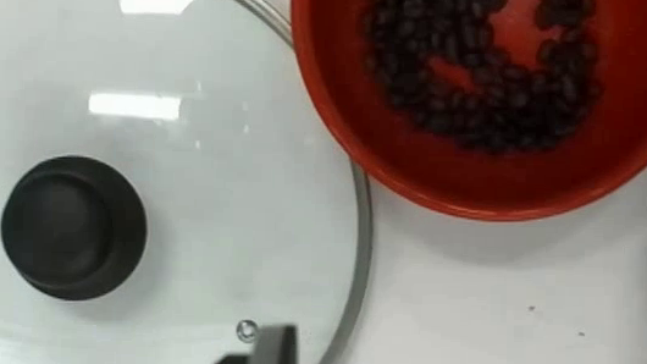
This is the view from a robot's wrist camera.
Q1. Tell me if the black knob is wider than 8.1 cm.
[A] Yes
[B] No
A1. [B]

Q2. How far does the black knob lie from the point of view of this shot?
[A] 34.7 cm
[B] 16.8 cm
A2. [A]

